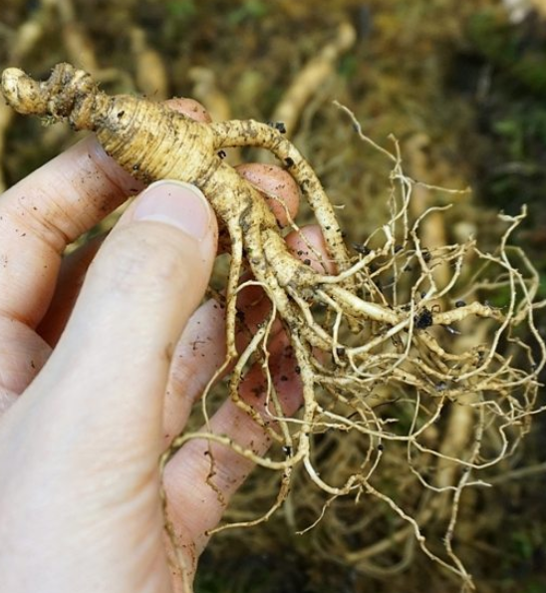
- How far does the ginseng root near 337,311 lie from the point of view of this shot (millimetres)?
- 229 millimetres
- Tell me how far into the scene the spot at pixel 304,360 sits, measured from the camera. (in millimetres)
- 230 millimetres
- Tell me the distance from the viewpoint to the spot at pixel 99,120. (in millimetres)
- 224 millimetres
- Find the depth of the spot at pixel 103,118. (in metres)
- 0.223 metres
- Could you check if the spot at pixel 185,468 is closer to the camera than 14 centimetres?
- No
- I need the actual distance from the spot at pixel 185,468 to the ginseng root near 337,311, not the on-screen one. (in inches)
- 1.9 inches
